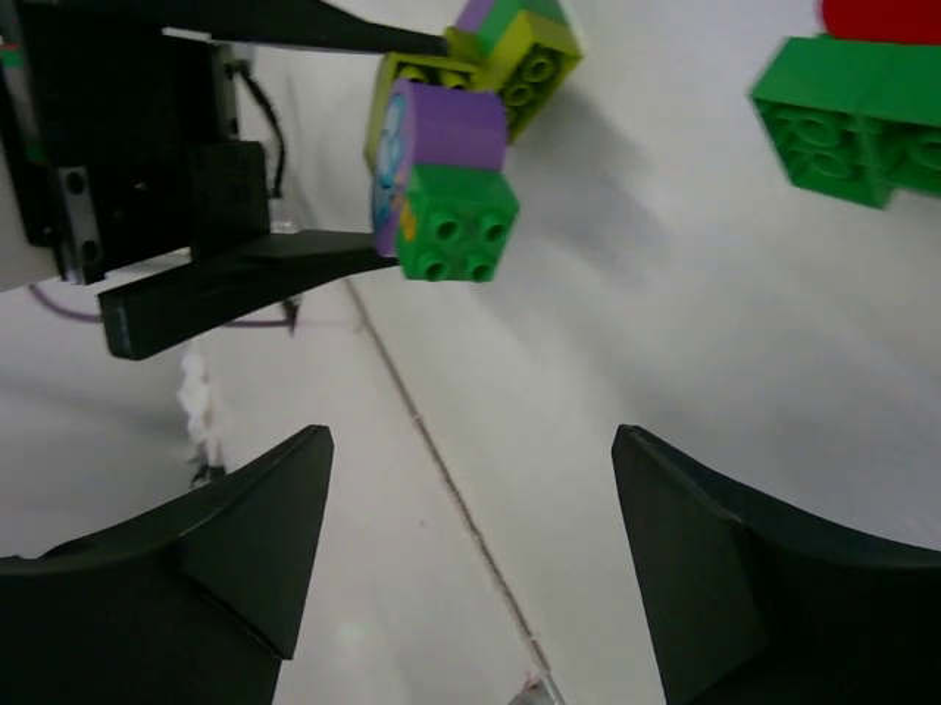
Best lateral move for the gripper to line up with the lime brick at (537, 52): right.
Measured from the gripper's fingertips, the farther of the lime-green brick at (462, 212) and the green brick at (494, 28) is the green brick.
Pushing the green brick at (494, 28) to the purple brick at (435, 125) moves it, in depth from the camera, closer
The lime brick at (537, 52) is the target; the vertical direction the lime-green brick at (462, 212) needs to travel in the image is up.
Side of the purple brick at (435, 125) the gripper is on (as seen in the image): right
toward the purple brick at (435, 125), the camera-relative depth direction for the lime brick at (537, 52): closer
